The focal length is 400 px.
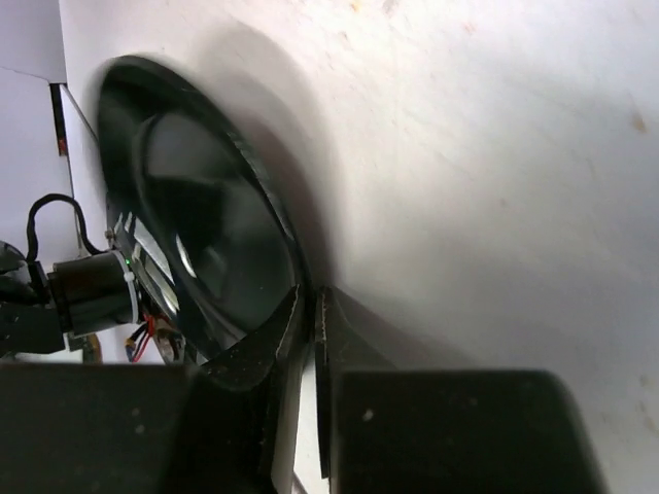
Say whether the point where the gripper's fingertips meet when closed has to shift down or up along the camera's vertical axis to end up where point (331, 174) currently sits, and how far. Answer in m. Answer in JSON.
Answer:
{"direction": "up", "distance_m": 0.043}

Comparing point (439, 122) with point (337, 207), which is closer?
point (439, 122)

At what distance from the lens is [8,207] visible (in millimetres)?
548

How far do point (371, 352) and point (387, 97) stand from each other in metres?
0.070

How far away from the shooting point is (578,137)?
78mm

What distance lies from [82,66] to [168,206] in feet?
0.922

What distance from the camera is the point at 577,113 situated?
7.7cm

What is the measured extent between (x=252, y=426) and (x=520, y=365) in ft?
0.238

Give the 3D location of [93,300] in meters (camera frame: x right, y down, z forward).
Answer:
(-0.179, 0.036, 0.303)

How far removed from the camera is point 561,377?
8.9cm

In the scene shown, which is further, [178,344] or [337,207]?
[178,344]

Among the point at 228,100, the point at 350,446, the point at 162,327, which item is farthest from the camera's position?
the point at 162,327

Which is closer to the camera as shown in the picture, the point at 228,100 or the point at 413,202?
the point at 413,202

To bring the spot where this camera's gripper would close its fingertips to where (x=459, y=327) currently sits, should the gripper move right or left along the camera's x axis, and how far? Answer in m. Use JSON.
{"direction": "right", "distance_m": 0.041}

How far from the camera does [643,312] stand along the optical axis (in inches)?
2.95

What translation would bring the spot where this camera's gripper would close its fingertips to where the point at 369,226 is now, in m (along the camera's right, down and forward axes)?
(0.019, -0.025, -0.022)

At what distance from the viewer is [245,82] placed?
0.546 feet

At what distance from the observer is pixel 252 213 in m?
0.162

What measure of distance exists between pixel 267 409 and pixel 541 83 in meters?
0.080

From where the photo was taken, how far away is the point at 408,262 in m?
0.118

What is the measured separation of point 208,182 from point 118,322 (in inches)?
8.14

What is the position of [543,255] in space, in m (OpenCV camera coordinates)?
(0.046, 0.001, 0.087)

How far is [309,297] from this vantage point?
0.137 m

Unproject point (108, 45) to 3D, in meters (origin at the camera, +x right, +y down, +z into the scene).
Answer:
(-0.171, -0.161, 0.309)

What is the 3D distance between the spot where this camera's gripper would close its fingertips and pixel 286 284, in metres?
0.013

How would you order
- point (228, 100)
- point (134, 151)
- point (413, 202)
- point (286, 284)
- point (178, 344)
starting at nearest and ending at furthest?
point (413, 202), point (286, 284), point (228, 100), point (134, 151), point (178, 344)

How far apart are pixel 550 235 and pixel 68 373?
0.087 metres
